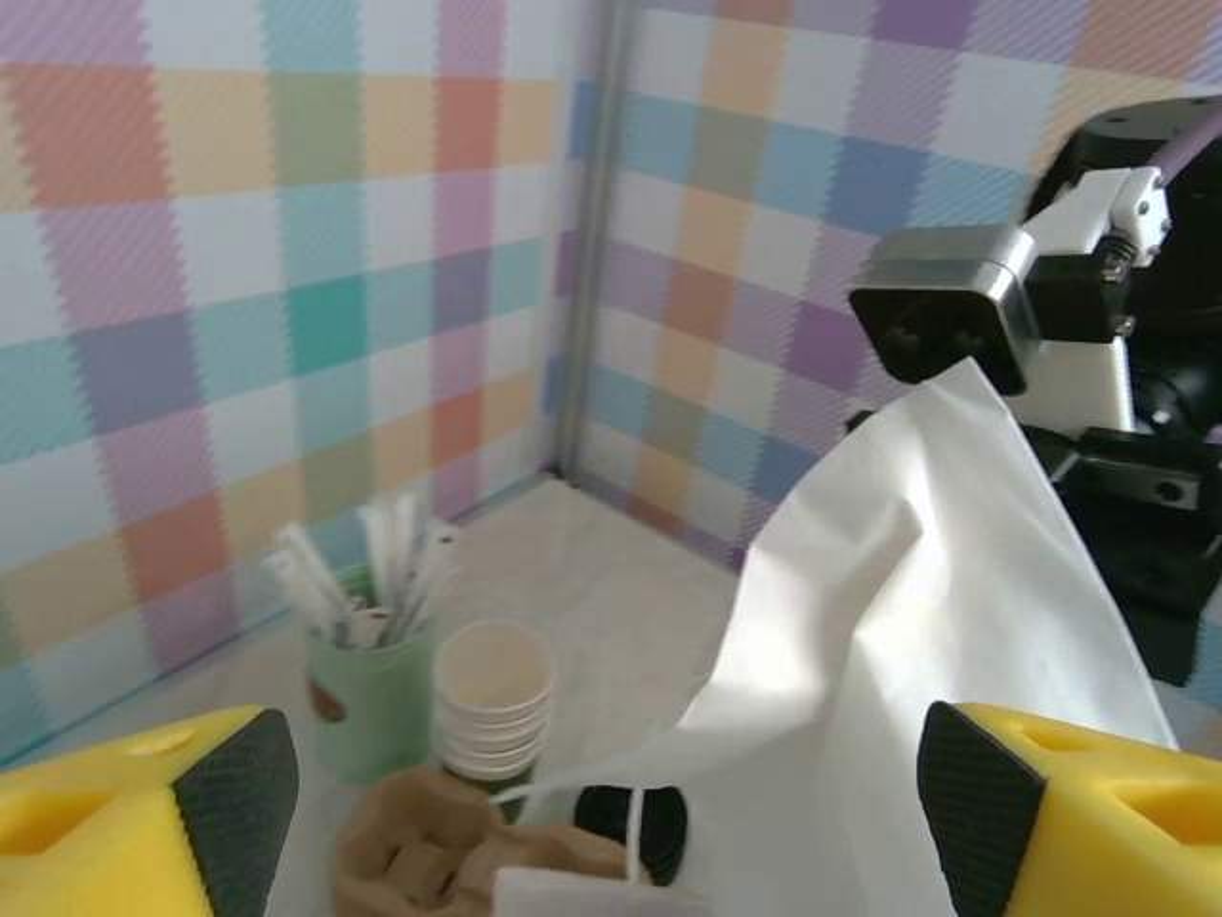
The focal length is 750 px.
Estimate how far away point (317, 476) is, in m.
0.783
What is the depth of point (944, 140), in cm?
71.4
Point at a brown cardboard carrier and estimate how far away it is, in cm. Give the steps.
Pixel: (411, 862)
Edges: (337, 841), (611, 841)
Span in pixels = 611 - 337 = 274 px
Physical span ≈ 18.8 cm
Depth = focal length * physical span / span in pixels = 750 * 18.8 / 274 = 51.5 cm
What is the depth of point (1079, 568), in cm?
16.9
